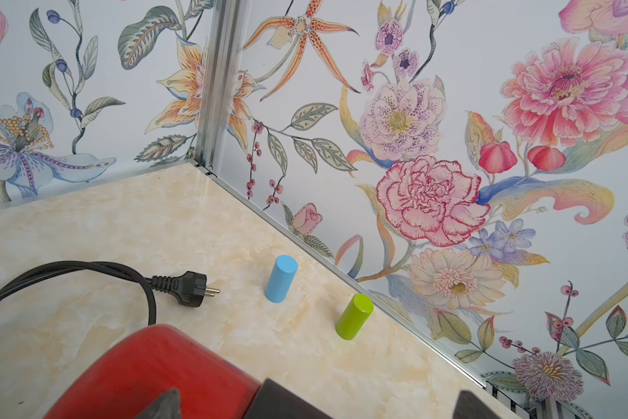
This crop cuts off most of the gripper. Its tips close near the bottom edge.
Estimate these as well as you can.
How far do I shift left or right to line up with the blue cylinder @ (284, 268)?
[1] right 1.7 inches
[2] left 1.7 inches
2
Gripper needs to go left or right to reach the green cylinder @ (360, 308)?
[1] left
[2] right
2
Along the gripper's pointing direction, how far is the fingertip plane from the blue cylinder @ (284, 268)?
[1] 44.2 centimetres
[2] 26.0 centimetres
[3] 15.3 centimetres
2
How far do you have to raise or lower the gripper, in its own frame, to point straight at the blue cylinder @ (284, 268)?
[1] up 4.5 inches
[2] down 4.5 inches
2
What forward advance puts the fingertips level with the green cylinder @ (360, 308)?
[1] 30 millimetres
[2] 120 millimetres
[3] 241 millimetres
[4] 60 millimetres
3
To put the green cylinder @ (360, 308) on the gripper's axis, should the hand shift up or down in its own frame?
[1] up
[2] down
2
